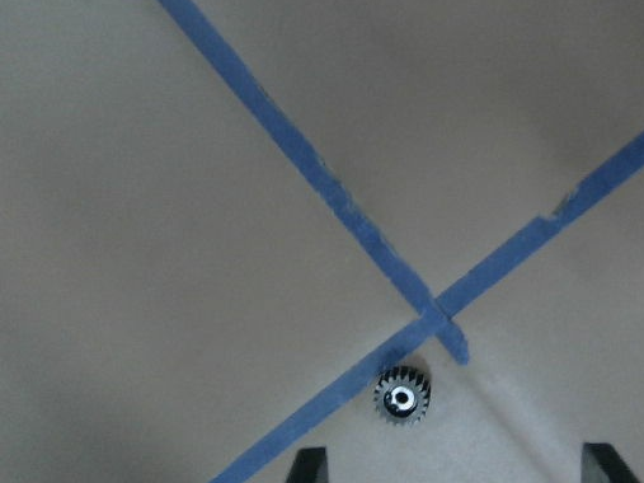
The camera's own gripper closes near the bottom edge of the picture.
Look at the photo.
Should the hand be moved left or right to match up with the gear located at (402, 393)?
Left.
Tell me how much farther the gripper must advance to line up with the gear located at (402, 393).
74 mm.
